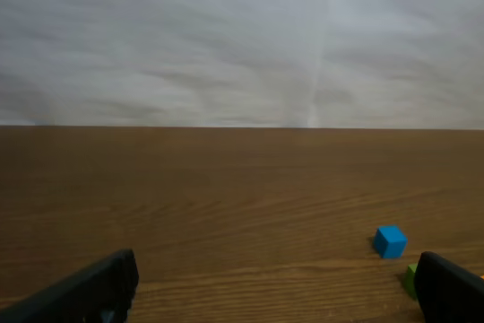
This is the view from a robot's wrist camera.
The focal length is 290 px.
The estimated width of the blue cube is 3.6 cm.
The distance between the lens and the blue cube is 34.0 cm.
